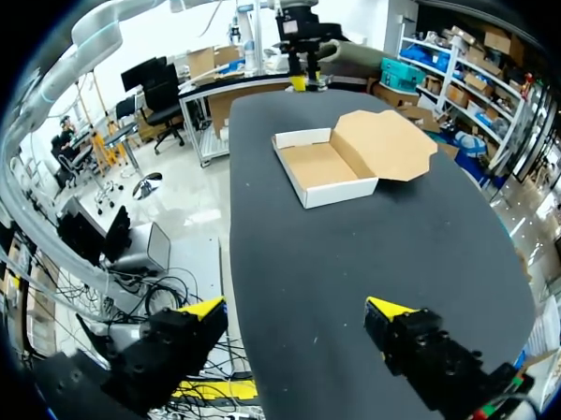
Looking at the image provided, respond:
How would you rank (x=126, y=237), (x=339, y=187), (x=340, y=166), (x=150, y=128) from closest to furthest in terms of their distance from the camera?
(x=339, y=187)
(x=340, y=166)
(x=126, y=237)
(x=150, y=128)

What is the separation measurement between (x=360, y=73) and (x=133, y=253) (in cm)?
256.3

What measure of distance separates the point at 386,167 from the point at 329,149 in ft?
0.53

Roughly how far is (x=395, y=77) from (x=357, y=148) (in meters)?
1.84

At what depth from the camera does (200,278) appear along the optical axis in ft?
3.03

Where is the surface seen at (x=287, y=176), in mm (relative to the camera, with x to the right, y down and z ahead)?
(13, -67, 389)

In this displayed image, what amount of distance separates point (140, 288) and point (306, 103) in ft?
3.94

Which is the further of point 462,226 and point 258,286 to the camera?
point 462,226

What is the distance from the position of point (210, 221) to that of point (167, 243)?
36.3cm

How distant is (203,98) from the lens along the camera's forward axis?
1982mm

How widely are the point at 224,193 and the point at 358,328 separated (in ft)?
4.58

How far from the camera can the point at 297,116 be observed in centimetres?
58.2

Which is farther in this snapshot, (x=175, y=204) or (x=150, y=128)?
(x=150, y=128)

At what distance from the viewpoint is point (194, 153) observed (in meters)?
1.89

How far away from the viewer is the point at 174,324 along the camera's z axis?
0.211 feet

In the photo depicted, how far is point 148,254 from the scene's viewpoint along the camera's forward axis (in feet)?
2.60

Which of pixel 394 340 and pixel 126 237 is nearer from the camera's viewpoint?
pixel 394 340

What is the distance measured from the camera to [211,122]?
82.93 inches

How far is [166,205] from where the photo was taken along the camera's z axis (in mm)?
1455

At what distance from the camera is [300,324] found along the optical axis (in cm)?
21.5

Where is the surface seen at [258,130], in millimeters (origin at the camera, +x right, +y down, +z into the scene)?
(-63, -227, 526)

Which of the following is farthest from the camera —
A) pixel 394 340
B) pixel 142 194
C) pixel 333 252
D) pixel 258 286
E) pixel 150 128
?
pixel 150 128

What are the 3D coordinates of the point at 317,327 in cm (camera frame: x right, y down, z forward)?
(4.5, 14.6, 21.0)
